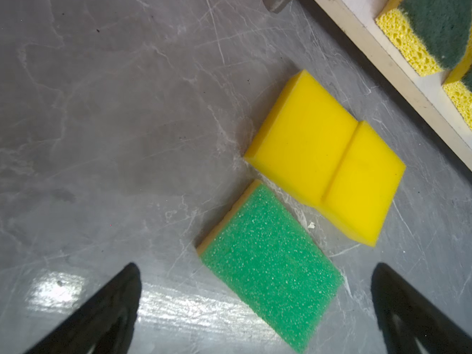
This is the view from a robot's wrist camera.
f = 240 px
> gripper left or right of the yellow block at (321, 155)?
left
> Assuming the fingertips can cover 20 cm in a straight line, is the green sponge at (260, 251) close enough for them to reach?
Yes
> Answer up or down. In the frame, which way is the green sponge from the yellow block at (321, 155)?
down
